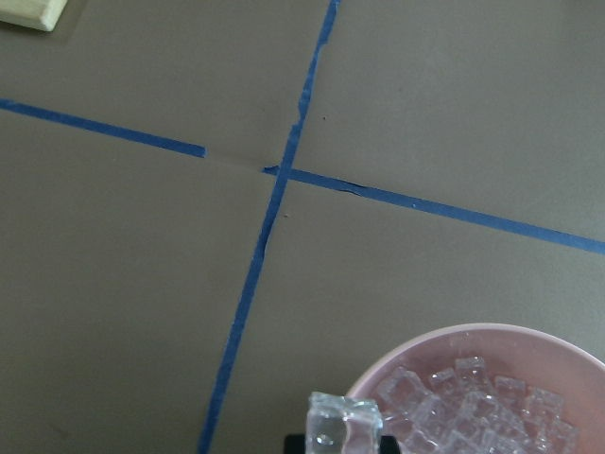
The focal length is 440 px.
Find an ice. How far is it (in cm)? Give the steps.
Pixel: (343, 425)
Opposite edges: (306, 423), (381, 423)
Size in pixels = 381 − 306 = 75 px
Physical size ≈ 2.6 cm
Depth = focal length × physical size ÷ size in pixels = 440 × 2.6 ÷ 75 = 15.3 cm
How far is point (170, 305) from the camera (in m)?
0.353
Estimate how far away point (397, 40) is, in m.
0.409
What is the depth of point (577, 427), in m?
0.282
